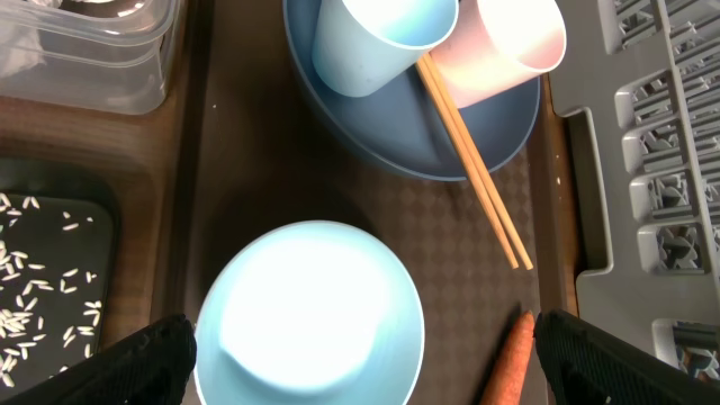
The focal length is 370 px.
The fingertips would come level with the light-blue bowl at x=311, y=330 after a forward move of 3.8 inches.
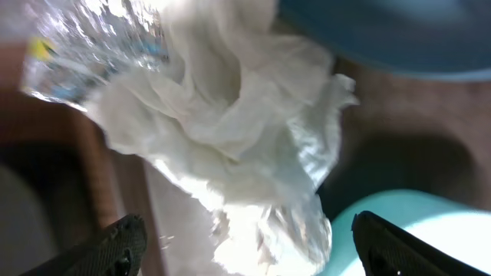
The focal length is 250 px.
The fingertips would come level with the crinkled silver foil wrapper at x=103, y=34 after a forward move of 1.4 inches.
